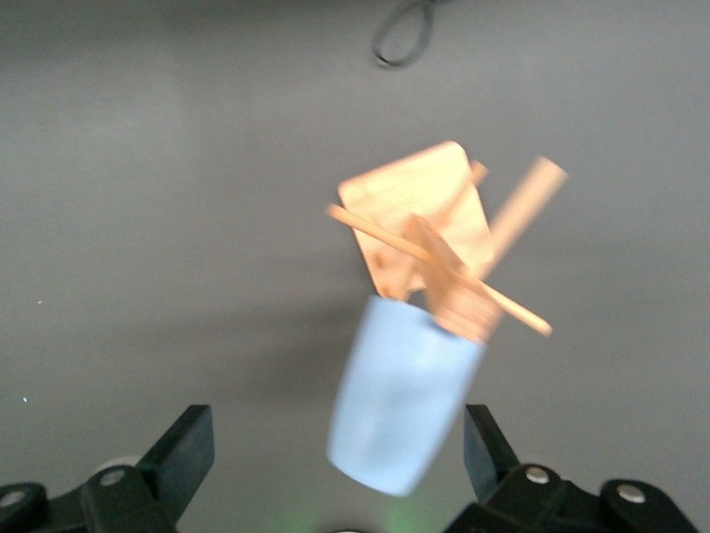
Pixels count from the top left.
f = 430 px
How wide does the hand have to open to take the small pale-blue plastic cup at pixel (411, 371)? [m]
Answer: About 0.075 m across.
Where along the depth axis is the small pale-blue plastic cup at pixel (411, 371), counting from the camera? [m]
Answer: It's about 0.250 m away.
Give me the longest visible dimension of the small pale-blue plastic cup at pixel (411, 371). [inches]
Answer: My estimate is 4.4 in.
